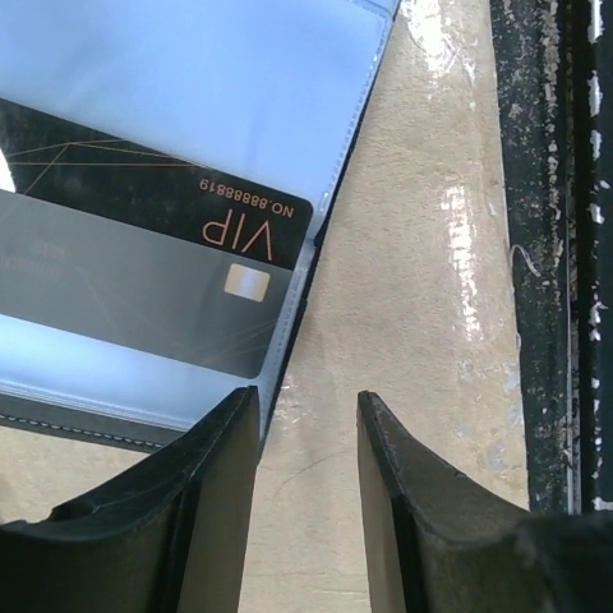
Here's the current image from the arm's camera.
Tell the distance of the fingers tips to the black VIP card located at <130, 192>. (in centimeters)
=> The gap is 7.1 centimeters.
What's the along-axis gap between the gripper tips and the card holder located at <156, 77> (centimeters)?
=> About 5.2 centimeters, forward only.
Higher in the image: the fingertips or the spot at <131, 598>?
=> The fingertips are higher in the image.
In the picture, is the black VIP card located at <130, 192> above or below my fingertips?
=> In the picture, the black VIP card located at <130, 192> is above the fingertips.
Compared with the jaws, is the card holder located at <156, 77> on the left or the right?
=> Should be left.
